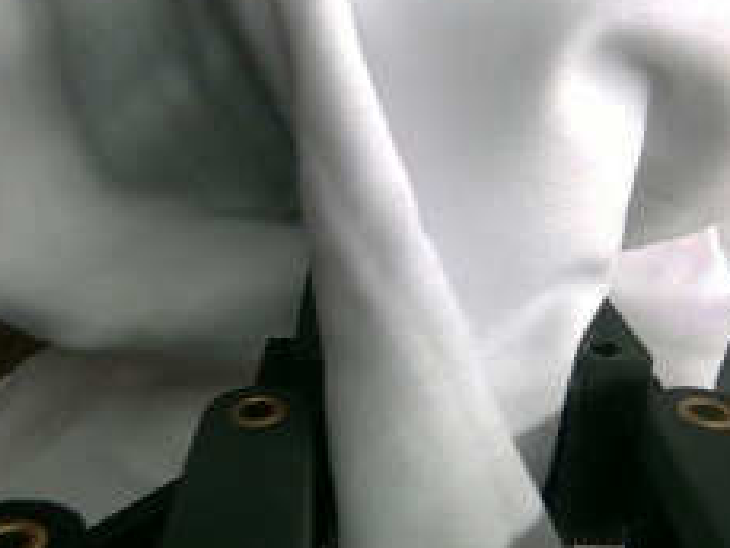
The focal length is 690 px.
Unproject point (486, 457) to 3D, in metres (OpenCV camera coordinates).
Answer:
(0.012, 0.019, 0.071)

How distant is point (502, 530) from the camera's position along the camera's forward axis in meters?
0.07

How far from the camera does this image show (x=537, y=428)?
0.08 m

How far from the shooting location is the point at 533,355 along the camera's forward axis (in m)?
0.08

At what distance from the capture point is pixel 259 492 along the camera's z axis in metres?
0.06

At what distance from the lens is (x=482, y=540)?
0.07m

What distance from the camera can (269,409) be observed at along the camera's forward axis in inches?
3.04

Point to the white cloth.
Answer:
[374,195]

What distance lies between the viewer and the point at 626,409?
78mm

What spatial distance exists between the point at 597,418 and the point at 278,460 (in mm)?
36

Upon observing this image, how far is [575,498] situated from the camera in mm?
80

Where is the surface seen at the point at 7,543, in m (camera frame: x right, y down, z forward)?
(-0.030, 0.023, 0.060)

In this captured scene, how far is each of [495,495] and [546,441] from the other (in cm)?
1.3
